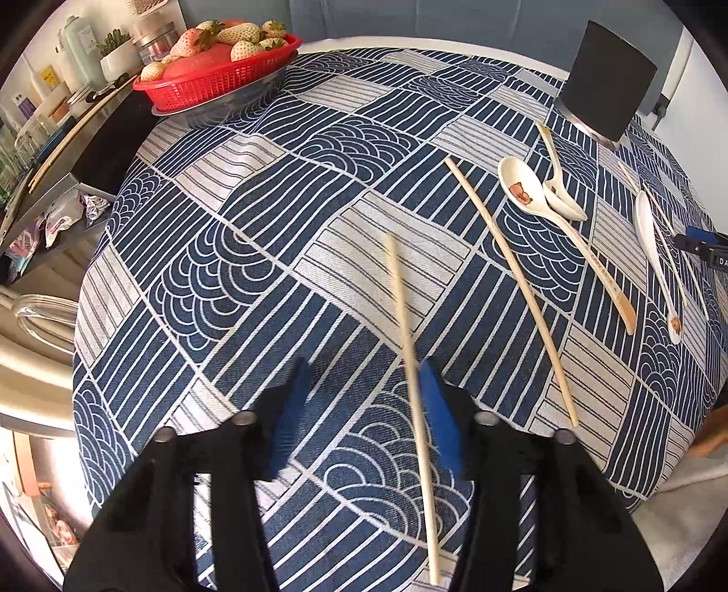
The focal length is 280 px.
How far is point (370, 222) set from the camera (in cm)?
16.0

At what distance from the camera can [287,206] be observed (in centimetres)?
16.6

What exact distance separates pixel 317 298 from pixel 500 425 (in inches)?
4.07

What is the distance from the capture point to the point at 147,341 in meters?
0.132

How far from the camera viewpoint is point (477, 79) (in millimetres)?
259

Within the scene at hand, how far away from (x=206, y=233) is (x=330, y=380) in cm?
12.4

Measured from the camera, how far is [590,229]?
0.162m

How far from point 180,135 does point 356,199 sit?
8.94 inches

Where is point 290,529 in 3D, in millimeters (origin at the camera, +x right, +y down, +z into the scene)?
(-35, 111, 95)

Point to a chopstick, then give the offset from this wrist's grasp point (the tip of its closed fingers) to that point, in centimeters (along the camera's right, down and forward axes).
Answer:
(412,374), offset (2.3, 0.2, -0.4)

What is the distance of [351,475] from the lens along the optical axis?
0.355ft

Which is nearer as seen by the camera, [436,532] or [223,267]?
[436,532]

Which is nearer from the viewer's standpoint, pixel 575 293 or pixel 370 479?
pixel 370 479

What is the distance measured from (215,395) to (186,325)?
44 mm

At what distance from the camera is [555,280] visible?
0.145 m

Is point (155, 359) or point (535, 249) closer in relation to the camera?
point (155, 359)

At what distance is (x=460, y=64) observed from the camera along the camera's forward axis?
0.925 ft

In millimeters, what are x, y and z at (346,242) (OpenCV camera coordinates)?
(-9, -30, 155)
